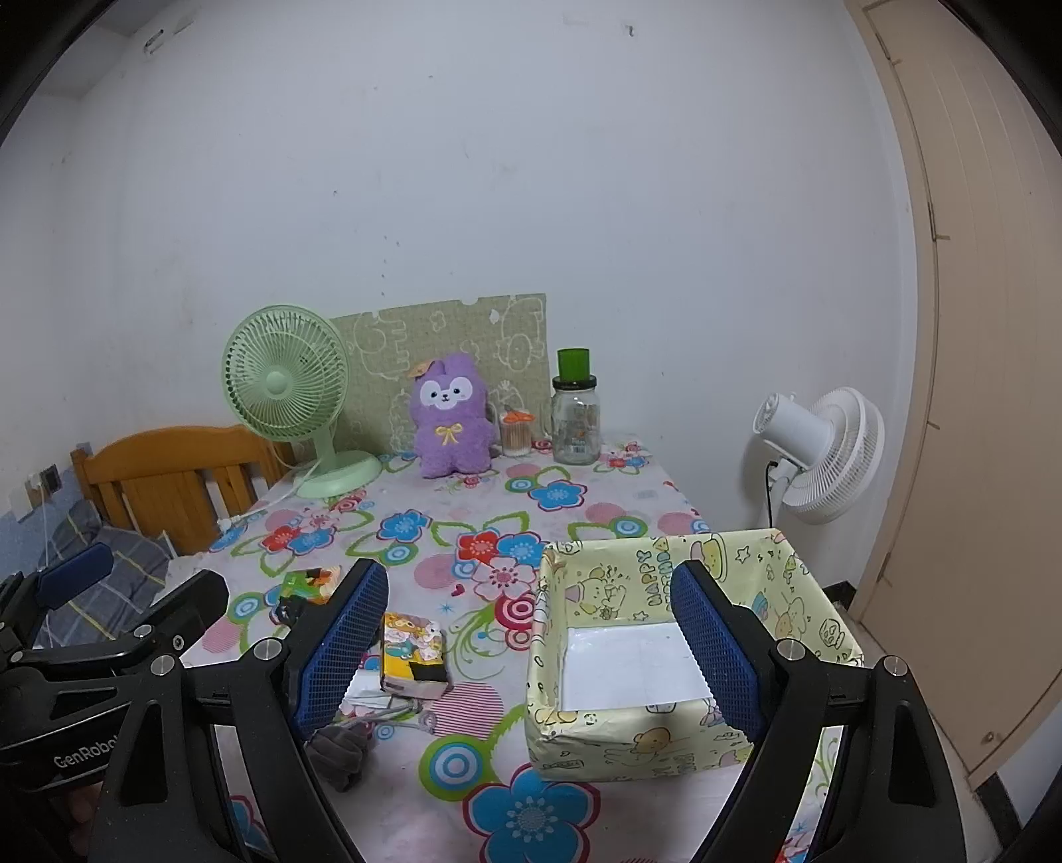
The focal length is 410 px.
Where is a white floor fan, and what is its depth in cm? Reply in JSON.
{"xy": [831, 445], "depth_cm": 62.5}
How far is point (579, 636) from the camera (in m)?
0.318
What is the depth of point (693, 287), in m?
0.715
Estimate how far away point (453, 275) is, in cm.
69.2
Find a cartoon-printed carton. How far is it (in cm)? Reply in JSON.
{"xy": [606, 582], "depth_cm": 30.7}
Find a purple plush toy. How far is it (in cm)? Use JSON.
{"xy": [448, 403], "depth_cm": 67.0}
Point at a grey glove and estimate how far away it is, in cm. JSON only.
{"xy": [337, 750], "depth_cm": 19.6}
